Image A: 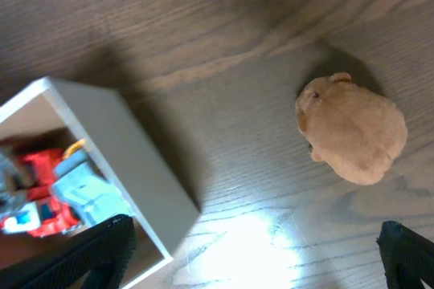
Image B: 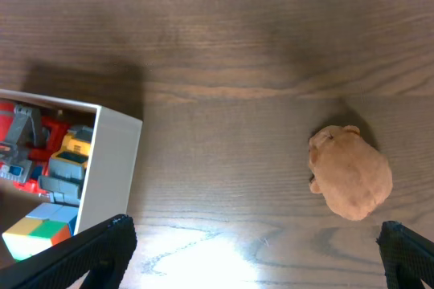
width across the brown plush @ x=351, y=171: 78 millimetres
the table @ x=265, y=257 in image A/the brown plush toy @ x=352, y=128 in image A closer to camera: The brown plush toy
